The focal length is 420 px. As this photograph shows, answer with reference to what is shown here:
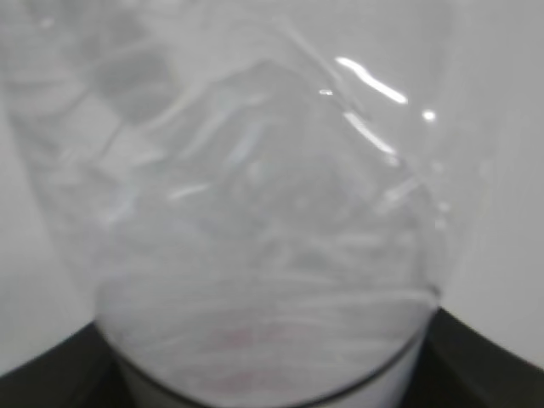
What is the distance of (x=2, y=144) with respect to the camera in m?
0.259

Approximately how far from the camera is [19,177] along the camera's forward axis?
0.833ft

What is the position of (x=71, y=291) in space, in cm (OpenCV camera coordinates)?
(-11.6, 5.9, 24.1)

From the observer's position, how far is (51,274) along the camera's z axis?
0.237 meters

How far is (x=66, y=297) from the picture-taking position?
0.774 feet

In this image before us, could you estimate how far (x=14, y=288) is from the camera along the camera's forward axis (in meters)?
0.216

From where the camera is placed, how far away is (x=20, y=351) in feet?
0.664

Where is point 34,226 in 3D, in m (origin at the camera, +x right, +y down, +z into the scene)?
(-0.139, 0.022, 0.245)

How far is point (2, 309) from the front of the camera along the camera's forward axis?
20.6 centimetres

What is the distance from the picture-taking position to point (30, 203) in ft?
0.820

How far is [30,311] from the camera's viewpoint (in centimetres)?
21.7
